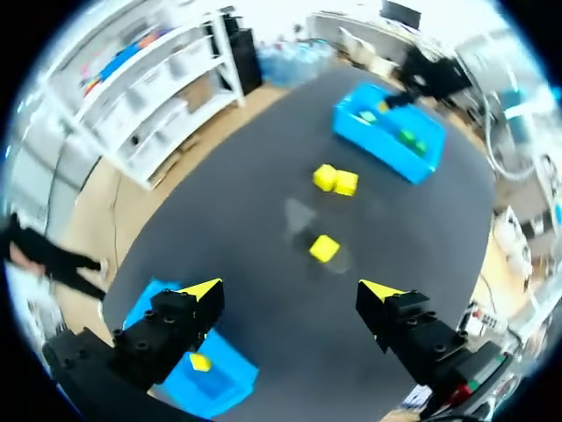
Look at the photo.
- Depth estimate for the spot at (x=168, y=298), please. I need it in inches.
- About 2.8 inches from the camera.
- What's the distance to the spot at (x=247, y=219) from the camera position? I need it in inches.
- The spot at (x=247, y=219) sits about 12.7 inches away.
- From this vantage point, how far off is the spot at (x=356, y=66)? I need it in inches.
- Close to 50.0 inches.
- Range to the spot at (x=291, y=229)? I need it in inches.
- Looks like 12.3 inches.
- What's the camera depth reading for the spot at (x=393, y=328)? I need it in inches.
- I'd estimate 2.5 inches.
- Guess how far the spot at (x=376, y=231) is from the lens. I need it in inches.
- 11.8 inches or so.
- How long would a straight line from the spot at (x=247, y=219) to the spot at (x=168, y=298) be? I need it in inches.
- About 10.0 inches apart.
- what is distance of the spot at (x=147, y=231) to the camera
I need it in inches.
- Its depth is about 12.8 inches.
